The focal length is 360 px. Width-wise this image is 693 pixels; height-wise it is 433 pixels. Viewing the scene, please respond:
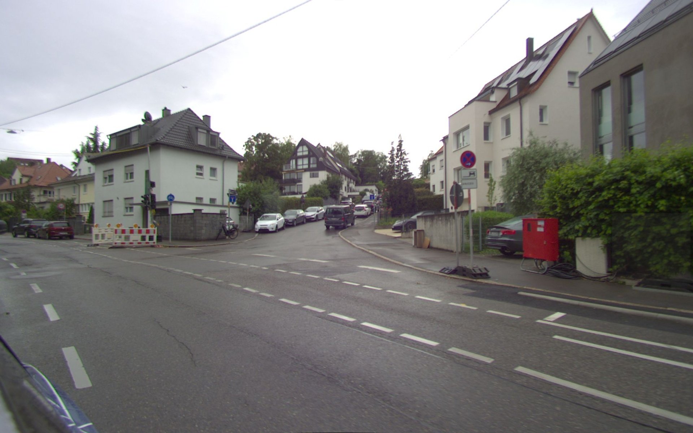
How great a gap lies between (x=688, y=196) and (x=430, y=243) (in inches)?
394

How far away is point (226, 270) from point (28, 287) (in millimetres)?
4539

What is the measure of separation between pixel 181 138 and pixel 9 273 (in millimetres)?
23055

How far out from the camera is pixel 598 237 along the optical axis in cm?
786

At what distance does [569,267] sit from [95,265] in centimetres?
1486

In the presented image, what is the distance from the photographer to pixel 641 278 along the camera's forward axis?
22.7ft

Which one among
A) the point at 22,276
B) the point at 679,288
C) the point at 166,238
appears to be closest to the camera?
the point at 679,288

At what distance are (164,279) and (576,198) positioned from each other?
33.4 ft

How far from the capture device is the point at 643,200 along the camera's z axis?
7126 millimetres

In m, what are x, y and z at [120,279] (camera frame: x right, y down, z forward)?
(-5.55, 1.58, 9.07)

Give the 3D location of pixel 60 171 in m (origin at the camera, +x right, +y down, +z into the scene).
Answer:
(-51.93, -7.97, 66.70)

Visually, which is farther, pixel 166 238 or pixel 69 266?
pixel 166 238

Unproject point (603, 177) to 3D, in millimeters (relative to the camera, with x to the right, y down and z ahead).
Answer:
(5535, -770, 7599)

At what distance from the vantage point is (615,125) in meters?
15.7

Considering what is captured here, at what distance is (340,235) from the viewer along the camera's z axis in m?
27.9

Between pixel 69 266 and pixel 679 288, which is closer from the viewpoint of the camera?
pixel 679 288

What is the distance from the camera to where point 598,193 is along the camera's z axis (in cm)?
793

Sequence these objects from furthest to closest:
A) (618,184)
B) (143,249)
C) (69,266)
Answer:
(143,249) → (69,266) → (618,184)

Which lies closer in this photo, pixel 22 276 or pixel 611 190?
pixel 611 190

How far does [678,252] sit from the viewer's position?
6.52 metres

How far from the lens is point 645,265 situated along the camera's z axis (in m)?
6.89

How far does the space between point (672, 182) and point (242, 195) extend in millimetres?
29111

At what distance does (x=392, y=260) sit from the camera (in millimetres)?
12119
